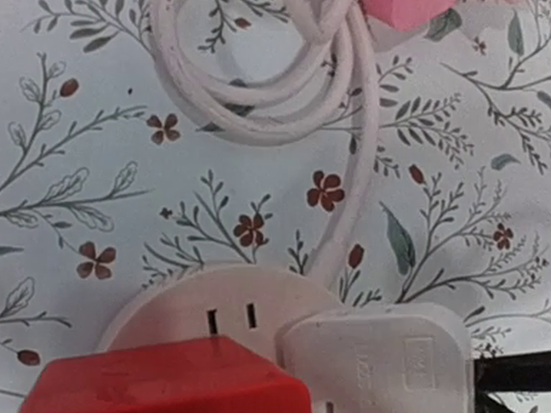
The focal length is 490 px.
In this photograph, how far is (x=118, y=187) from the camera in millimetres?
167

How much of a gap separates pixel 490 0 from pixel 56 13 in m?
0.233

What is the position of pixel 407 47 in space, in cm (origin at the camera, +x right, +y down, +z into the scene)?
(6.5, -7.7, 22.4)

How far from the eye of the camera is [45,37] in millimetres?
163

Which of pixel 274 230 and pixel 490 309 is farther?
pixel 490 309

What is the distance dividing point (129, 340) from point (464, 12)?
0.236 metres

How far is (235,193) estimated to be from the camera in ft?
0.598

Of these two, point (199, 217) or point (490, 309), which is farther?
point (490, 309)

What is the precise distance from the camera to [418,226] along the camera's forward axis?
0.212 metres

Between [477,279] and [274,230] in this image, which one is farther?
[477,279]

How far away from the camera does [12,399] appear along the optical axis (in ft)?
0.467

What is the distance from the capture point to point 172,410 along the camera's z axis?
0.079 metres

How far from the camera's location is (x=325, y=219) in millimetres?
195

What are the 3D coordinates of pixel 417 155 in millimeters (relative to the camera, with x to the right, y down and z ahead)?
(65, -24, 216)

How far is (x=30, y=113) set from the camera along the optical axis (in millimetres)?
158

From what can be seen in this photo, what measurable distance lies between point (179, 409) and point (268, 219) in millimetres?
111

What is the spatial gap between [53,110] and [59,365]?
0.304ft

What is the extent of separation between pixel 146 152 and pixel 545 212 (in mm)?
214

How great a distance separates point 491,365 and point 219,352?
7.7 centimetres

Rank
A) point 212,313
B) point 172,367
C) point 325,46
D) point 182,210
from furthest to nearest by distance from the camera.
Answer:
point 325,46, point 182,210, point 212,313, point 172,367

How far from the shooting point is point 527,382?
12.1 cm

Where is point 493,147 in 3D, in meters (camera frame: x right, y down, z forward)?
(0.113, -0.032, 0.237)

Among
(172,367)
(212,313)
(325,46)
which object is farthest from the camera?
(325,46)
